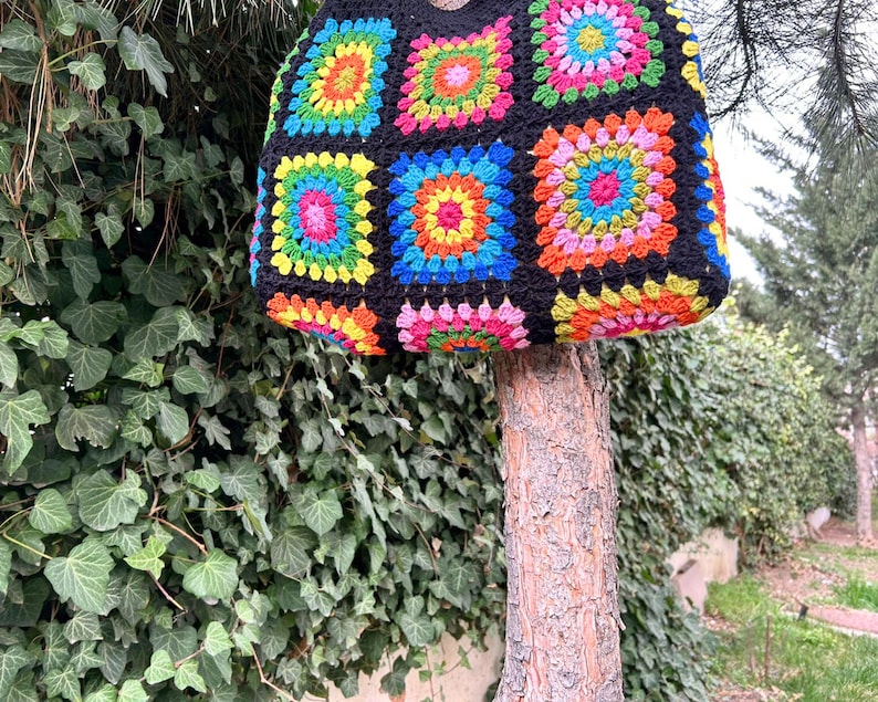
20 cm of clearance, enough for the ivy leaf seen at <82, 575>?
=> yes
